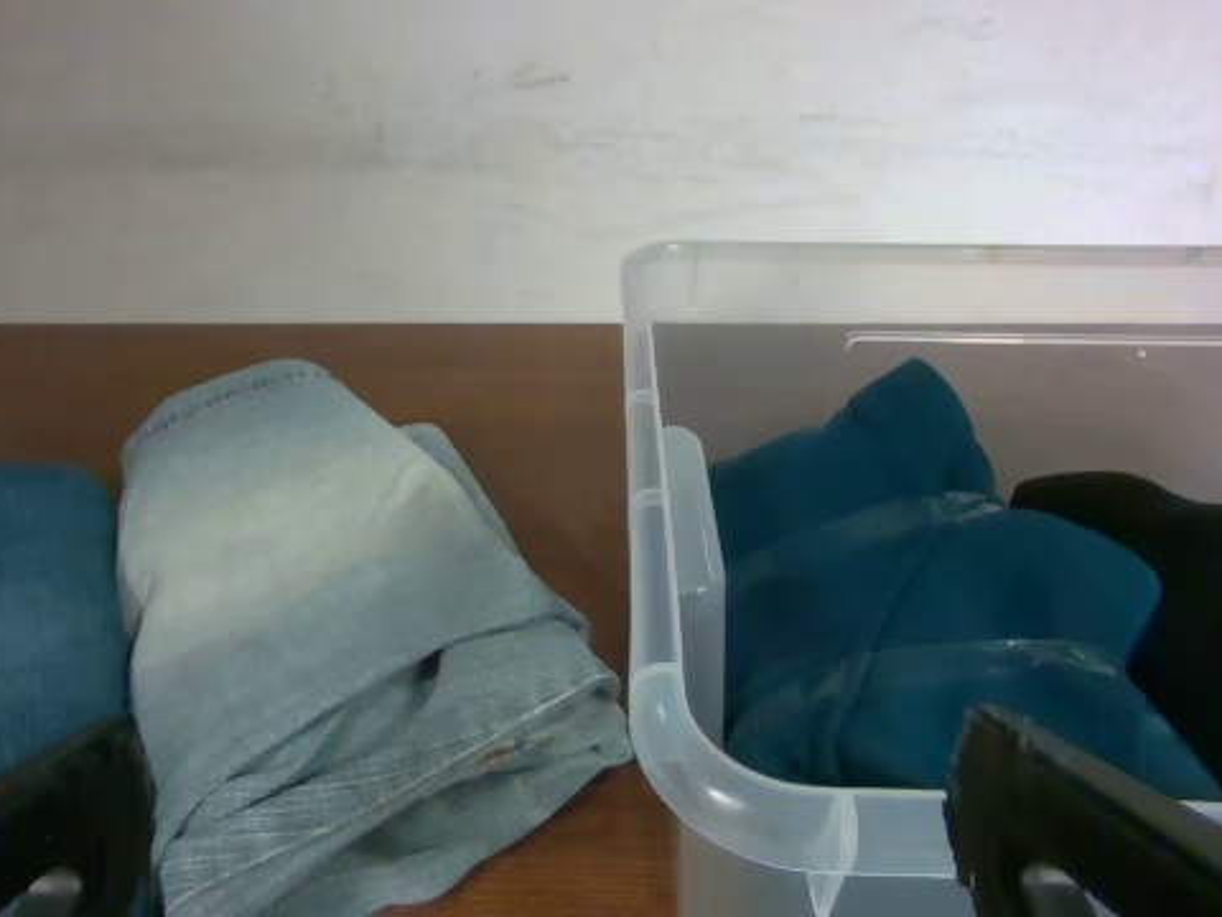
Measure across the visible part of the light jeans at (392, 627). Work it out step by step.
True span ≈ 15.0 cm
Endpoints: (134, 662), (565, 605)
Span in pixels = √((565 − 134)² + (662 − 605)²) = 435 px
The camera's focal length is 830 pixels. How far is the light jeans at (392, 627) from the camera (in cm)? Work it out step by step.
Depth = focal length × true span ÷ span in pixels = 830 × 15.0 ÷ 435 = 28.6 cm
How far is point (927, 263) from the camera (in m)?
0.341
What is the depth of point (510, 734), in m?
0.258
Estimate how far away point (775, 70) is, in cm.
52.9
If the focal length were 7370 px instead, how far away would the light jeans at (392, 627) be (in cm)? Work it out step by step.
Depth = focal length × true span ÷ span in pixels = 7370 × 15.0 ÷ 435 = 254.1 cm
